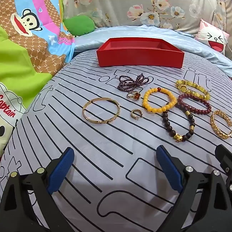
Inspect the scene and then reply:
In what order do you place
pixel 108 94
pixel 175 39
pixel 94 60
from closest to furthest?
pixel 108 94 < pixel 94 60 < pixel 175 39

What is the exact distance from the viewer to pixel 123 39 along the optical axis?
0.403 meters

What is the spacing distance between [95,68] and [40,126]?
0.697 feet

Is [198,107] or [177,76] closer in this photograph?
[198,107]

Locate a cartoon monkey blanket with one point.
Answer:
(7, 62)

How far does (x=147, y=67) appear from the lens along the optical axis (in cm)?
26.2

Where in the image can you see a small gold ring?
[137, 113]

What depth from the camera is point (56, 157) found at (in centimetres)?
12.3

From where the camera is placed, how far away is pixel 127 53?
248 mm

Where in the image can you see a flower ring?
(133, 95)

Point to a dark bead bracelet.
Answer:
[179,125]

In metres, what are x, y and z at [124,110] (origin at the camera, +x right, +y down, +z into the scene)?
(0.014, -0.008, 0.169)

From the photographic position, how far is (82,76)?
0.853 ft

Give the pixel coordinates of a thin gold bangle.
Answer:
[101, 113]

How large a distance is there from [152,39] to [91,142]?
492 millimetres

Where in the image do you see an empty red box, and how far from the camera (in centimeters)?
(140,52), 24.3 centimeters

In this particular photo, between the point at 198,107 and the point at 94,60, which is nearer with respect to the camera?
the point at 198,107

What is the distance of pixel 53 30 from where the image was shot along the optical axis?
1.268ft

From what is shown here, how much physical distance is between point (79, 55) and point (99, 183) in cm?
48.0

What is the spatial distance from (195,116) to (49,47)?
1.844 feet

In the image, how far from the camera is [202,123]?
137 mm

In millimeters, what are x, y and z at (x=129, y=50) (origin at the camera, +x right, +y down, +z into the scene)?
(36, -165, 241)

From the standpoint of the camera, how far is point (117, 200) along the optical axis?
87 millimetres
